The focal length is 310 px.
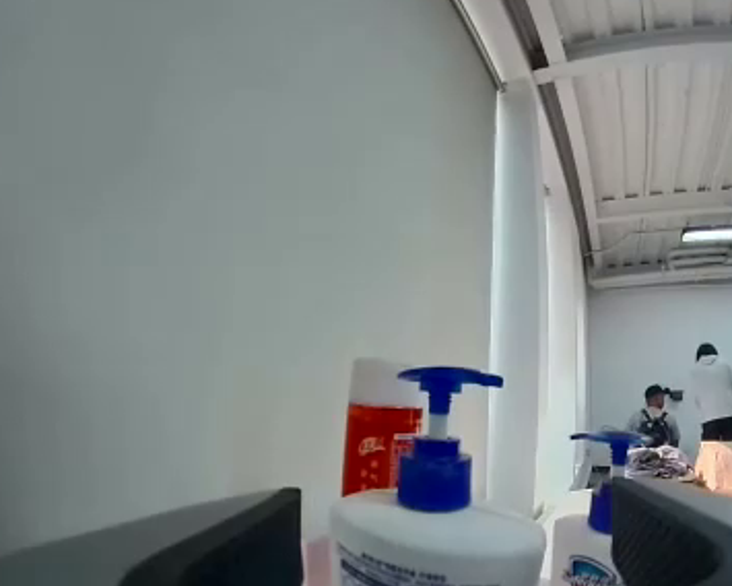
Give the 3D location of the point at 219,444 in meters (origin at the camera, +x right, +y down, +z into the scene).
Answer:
(-0.169, 0.159, 0.325)

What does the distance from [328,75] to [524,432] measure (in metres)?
1.083

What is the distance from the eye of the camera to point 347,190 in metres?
0.536

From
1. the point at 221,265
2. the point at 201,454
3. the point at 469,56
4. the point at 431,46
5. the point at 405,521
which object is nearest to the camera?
the point at 405,521

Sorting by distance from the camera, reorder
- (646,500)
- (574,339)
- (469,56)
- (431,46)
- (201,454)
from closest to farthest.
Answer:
(646,500)
(201,454)
(431,46)
(469,56)
(574,339)

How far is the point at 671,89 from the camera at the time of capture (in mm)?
1243

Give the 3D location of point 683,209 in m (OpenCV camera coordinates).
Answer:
(2.808, -0.910, 1.881)

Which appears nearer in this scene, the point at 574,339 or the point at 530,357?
the point at 530,357

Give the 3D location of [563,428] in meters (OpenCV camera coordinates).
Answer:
(1.152, 0.814, 1.487)

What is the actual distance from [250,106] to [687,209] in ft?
11.155

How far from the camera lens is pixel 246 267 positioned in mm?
388

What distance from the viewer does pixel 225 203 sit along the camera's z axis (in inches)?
14.76

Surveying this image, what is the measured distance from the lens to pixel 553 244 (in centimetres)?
193.9

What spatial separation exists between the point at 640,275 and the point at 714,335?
1.203 m

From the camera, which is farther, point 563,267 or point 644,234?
point 644,234

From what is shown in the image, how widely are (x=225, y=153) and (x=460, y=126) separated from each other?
2.789 ft

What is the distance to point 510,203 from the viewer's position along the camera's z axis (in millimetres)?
1165

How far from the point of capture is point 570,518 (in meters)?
0.117

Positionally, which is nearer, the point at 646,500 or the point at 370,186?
the point at 646,500

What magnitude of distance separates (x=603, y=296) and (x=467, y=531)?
165.42 inches

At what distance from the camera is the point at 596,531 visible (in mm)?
98

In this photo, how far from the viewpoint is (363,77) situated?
0.591 metres

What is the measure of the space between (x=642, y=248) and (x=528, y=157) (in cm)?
303.3
